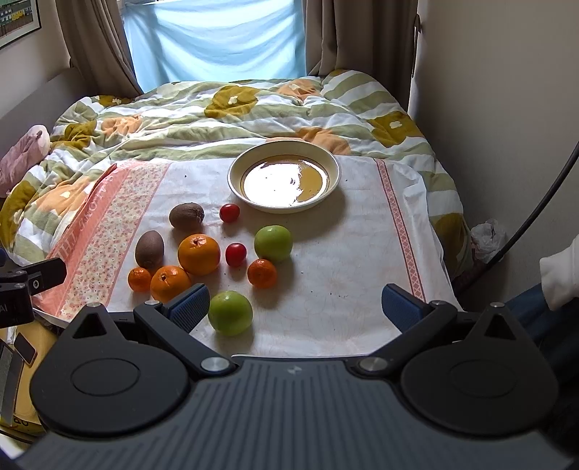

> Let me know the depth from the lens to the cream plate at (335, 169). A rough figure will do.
about 480 mm
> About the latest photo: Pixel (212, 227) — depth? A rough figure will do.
about 435 mm
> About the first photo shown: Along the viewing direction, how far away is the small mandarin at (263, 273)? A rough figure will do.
about 340 mm
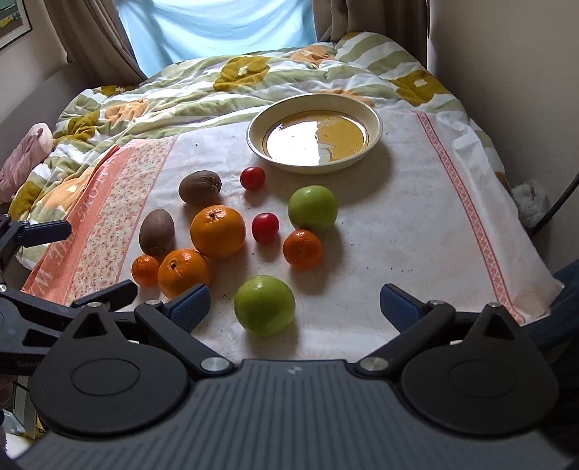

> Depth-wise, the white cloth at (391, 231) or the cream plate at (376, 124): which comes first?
the white cloth
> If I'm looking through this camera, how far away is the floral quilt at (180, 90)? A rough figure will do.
about 1028 mm
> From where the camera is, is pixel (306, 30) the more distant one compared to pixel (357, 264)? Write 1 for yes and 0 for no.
1
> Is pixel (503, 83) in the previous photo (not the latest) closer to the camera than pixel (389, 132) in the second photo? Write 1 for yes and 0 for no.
0
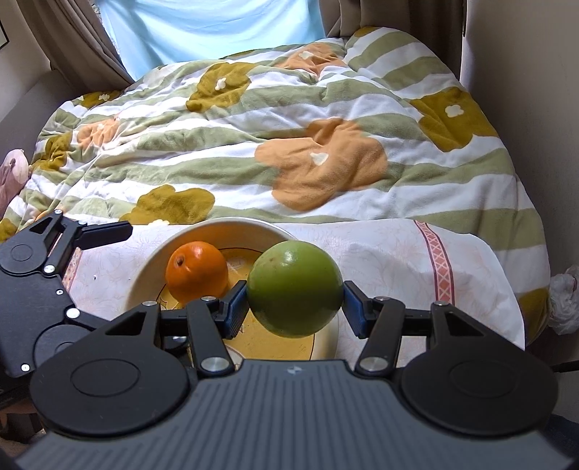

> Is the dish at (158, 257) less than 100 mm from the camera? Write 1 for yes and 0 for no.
0
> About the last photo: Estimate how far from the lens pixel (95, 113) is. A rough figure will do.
about 953 mm
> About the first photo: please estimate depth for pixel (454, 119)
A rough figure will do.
about 958 mm
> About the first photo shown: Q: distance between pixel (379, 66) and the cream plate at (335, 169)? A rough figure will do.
about 1195 mm
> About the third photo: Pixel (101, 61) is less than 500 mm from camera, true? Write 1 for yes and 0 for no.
0
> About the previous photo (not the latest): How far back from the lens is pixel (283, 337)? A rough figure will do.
about 236 mm
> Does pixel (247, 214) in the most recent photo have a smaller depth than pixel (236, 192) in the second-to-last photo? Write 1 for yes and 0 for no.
0
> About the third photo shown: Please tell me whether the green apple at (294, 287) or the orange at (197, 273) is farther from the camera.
the orange
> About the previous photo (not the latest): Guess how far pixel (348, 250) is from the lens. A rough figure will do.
about 285 mm
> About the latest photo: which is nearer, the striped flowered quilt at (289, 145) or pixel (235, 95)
the striped flowered quilt at (289, 145)
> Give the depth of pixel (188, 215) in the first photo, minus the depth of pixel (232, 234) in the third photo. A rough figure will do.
153 mm
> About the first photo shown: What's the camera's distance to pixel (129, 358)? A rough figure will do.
about 51 mm
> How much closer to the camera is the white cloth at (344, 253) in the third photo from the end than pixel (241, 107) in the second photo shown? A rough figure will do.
479 mm
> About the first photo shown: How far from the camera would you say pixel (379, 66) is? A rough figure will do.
about 1285 mm
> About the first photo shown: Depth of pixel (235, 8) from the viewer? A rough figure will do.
about 1200 mm
